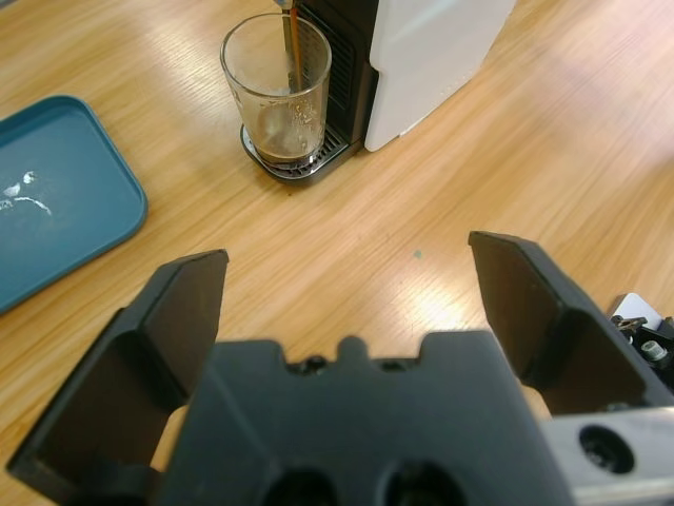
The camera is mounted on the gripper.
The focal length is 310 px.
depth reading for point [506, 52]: 378 mm.
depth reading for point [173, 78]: 318 mm.
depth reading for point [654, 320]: 291 mm.
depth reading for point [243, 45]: 218 mm.
